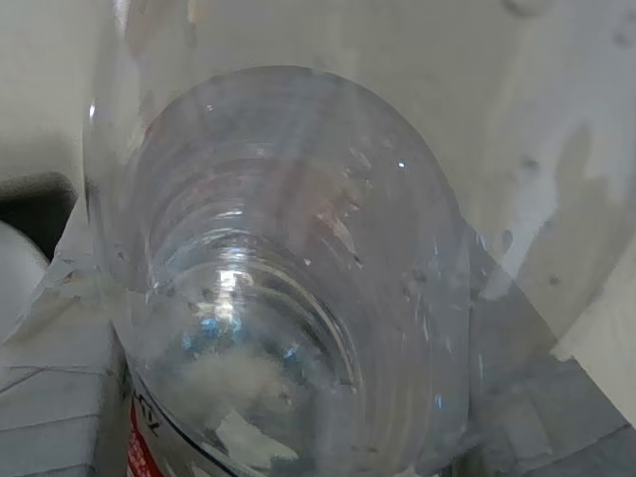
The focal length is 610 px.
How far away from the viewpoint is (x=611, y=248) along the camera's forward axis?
0.343m

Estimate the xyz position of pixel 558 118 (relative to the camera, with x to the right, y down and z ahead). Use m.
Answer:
(0.130, -0.066, 0.361)

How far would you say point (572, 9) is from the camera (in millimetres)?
376

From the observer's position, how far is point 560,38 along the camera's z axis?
1.217 feet

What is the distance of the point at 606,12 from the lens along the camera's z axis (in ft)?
1.246

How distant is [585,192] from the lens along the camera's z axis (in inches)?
13.82

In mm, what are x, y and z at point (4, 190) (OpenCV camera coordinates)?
(-152, -23, 275)

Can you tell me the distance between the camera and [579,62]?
37.1 centimetres

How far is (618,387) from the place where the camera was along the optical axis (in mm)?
308

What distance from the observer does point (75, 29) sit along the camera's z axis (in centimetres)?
30.1

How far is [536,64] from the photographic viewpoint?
36.3 cm
